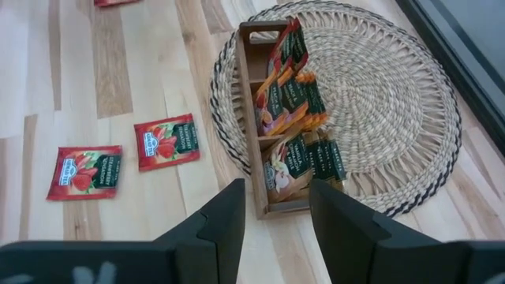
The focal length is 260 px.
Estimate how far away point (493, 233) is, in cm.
31.9
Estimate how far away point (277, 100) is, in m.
0.280
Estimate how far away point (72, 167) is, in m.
0.305
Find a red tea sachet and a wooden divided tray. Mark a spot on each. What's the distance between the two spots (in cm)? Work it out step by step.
Red tea sachet: pixel (87, 172), depth: about 30.4 cm
Wooden divided tray: pixel (253, 48), depth: about 36.3 cm
Offset in the image plane: about 26.2 cm
Depth offset = 36.3 - 30.4 = 5.9 cm
Distance = sqrt(offset in the image plane^2 + depth offset^2) = sqrt(26.2^2 + 5.9^2) = 26.9 cm
